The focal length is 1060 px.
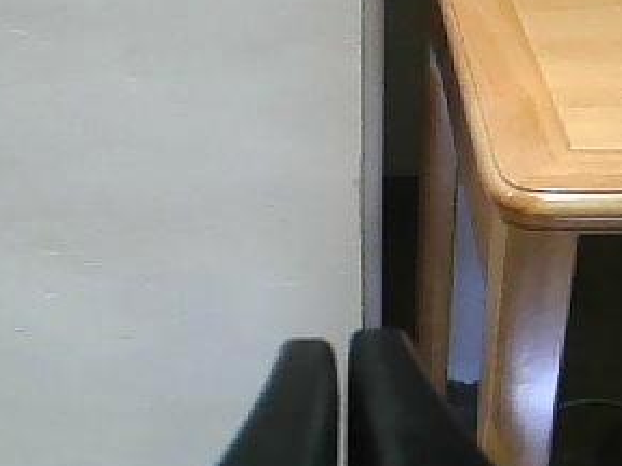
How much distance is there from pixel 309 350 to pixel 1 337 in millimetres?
874

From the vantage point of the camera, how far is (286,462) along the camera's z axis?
91 millimetres

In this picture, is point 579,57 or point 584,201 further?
point 579,57

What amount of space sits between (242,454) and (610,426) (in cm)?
137.8

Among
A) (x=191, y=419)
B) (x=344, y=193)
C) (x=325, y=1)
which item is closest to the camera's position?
(x=325, y=1)

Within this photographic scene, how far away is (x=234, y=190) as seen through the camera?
852 millimetres

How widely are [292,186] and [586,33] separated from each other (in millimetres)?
281

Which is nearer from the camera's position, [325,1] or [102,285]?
[325,1]

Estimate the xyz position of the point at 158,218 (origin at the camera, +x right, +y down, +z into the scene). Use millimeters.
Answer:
(-122, -11, 869)

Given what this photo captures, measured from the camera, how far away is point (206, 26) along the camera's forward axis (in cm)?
77.0

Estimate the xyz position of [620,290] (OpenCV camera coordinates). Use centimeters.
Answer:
(46.4, 8.5, 160.8)

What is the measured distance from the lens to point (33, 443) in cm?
101.3

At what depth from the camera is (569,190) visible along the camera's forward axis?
20.22 inches

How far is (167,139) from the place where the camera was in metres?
0.826

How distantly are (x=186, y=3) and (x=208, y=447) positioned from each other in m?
0.443

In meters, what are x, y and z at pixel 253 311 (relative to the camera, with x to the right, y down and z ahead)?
(-0.048, 0.067, 0.923)

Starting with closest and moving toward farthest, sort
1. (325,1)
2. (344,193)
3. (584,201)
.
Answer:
(584,201) → (325,1) → (344,193)

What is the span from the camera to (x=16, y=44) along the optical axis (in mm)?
782

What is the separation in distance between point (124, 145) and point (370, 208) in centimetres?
20.1

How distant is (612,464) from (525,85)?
33.88 inches

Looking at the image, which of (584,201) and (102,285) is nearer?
(584,201)

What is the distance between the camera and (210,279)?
2.963 ft

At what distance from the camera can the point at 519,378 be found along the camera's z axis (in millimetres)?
601
